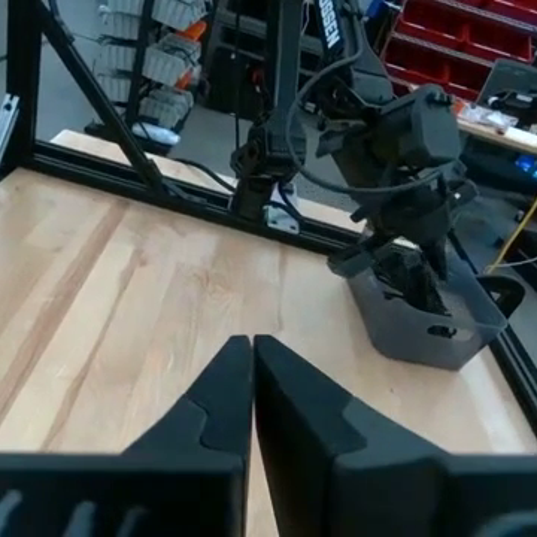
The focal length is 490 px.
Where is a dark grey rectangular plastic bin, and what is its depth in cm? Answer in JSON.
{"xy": [400, 322], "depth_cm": 54.7}
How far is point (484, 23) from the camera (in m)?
3.464
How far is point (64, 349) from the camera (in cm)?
46.0
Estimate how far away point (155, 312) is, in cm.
53.5
